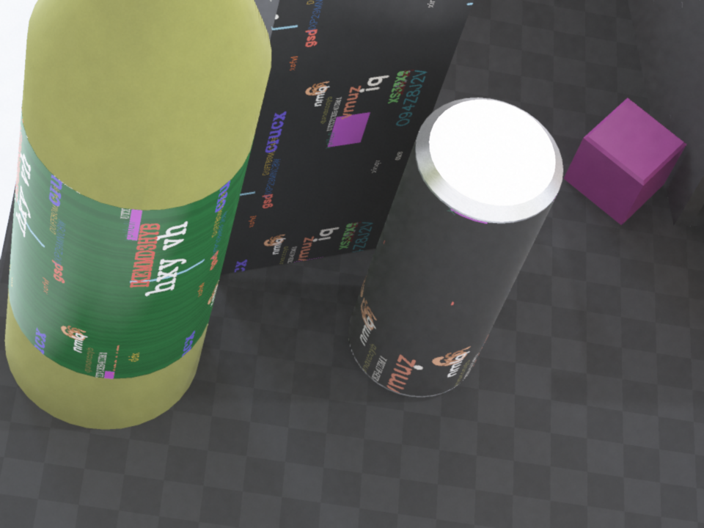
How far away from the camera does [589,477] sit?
752mm

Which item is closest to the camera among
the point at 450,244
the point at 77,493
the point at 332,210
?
the point at 450,244

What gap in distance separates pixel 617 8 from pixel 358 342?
24.1 centimetres

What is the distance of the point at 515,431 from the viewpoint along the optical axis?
0.76 meters

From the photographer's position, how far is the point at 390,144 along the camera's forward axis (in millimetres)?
725

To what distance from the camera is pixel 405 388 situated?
2.450 ft

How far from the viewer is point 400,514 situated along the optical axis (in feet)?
2.39

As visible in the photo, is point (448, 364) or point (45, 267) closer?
point (45, 267)

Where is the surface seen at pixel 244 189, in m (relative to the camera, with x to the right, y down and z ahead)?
(-0.041, -0.028, 0.720)

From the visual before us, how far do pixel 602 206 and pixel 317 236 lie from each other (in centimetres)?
13.5

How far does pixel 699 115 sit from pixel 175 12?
1.061 ft

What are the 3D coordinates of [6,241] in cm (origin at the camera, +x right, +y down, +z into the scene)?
(-13.8, -0.9, 76.0)

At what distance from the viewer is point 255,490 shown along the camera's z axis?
72.1cm

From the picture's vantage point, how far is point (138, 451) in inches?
28.38

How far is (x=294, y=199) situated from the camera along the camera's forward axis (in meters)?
0.74

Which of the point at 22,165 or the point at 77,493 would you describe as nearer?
the point at 22,165

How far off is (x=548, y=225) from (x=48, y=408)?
0.23m
